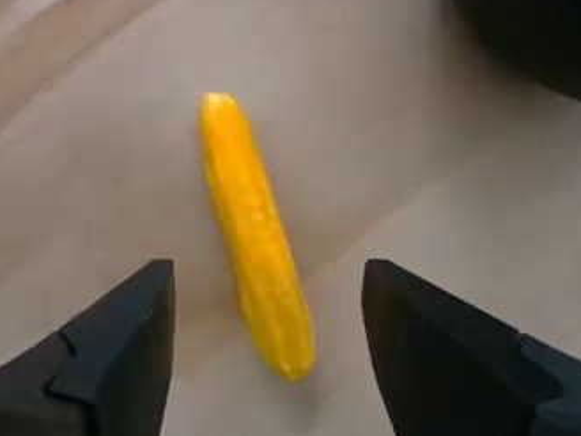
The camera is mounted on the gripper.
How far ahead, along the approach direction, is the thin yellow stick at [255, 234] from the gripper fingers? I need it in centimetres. 2.0
